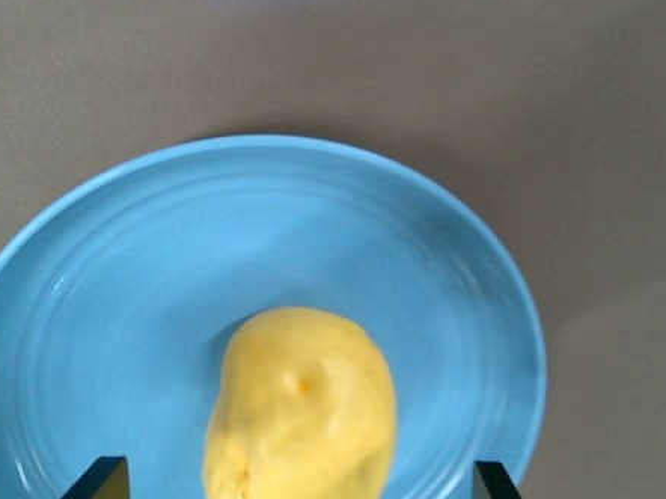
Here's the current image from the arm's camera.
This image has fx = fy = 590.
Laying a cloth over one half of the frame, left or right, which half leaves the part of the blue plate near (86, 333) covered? left
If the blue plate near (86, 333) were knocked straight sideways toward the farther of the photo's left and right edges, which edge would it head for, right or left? right
